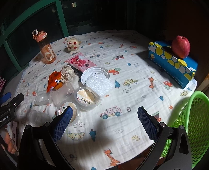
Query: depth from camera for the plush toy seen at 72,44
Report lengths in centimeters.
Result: 39 cm
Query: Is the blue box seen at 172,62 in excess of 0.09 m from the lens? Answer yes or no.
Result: yes
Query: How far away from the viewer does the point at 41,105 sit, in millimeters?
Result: 223 mm
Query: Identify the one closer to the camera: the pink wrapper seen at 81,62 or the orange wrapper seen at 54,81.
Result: the orange wrapper
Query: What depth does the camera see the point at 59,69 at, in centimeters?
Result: 34 cm
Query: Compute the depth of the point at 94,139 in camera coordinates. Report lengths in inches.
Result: 6 in
